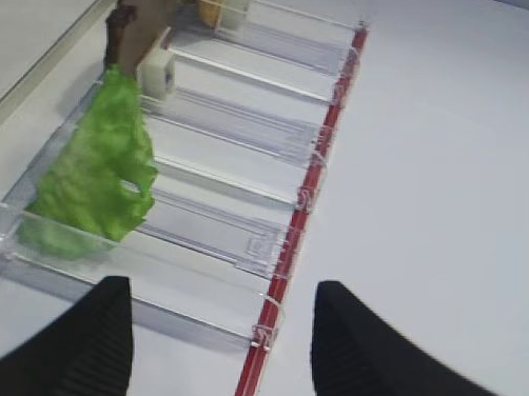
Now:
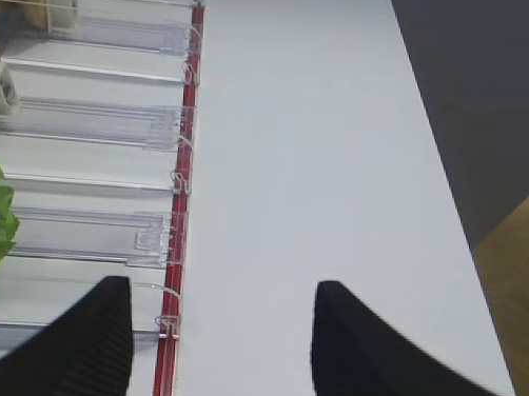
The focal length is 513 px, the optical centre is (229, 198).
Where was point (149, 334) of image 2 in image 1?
[242, 339]
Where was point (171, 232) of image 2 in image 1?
[284, 245]
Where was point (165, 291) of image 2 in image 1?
[268, 301]
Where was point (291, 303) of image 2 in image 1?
hidden
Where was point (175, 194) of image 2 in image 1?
[296, 209]
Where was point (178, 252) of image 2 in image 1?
[287, 266]
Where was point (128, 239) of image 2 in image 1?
[241, 242]
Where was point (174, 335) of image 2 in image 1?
[265, 347]
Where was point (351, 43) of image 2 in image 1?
[518, 98]
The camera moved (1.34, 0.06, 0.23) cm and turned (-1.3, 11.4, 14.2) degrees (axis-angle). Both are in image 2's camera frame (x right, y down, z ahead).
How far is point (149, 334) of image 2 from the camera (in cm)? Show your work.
Match in image 1: (242, 339)
Lens distortion: small
Corrected for the turn = (242, 339) rotated by (1.3, -11.4, -14.2) degrees = (173, 333)
Disparity in x = 173 − 149 = 24 px
Pixels from centre = 173 − 229 = -56 px
Depth = (focal length × move right − pixels from centre × move ahead) / disparity = (513 × 1.34 − (-56) × 0.23) / 24 = (687.42 − (-12.88)) / 24 = 700.3 / 24 = 29.2 cm
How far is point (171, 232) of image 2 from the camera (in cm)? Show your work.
Match in image 1: (284, 245)
Lens distortion: small
Corrected for the turn = (284, 245) rotated by (1.3, -11.4, -14.2) degrees = (191, 231)
Disparity in x = 191 − 171 = 20 px
Pixels from centre = 191 − 229 = -38 px
Depth = (focal length × move right − pixels from centre × move ahead) / disparity = (513 × 1.34 − (-38) × 0.23) / 20 = (687.42 − (-8.74)) / 20 = 696.16 / 20 = 34.8 cm
